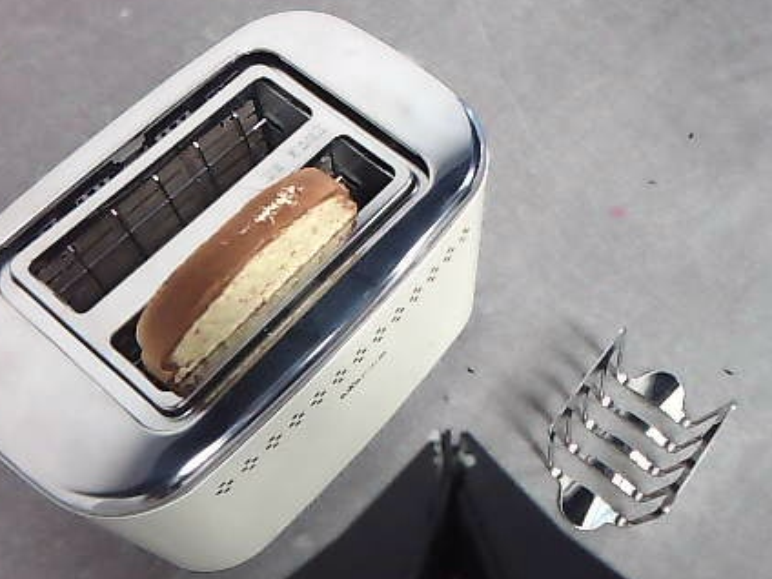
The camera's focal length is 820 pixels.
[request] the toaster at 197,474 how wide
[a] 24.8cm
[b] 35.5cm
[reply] a
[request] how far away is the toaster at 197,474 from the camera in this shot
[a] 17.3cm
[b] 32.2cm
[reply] b
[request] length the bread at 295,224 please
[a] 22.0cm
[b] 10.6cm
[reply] b
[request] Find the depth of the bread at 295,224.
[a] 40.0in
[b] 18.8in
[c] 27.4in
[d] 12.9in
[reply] d
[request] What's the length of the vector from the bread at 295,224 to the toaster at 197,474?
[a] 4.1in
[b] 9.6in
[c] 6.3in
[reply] a
